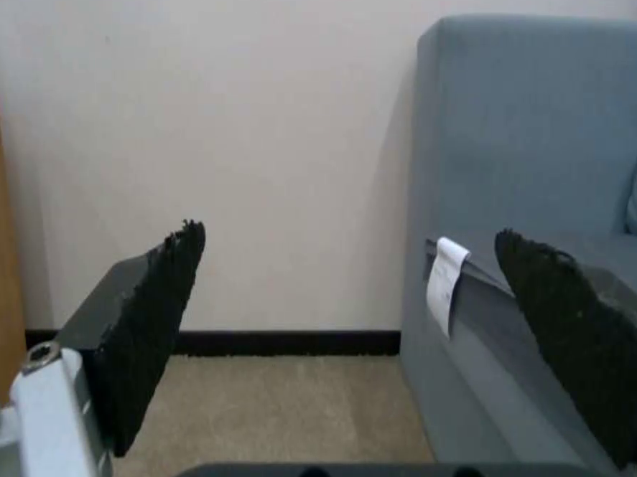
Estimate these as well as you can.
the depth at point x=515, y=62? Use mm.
640 millimetres
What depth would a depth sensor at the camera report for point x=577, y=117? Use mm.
640 millimetres
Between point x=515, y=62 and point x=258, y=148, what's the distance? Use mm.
532 millimetres
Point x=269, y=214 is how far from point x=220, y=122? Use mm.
191 millimetres
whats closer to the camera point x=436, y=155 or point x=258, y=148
point x=436, y=155
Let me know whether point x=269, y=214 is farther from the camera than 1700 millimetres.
no
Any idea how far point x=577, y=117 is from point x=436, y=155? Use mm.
261 millimetres
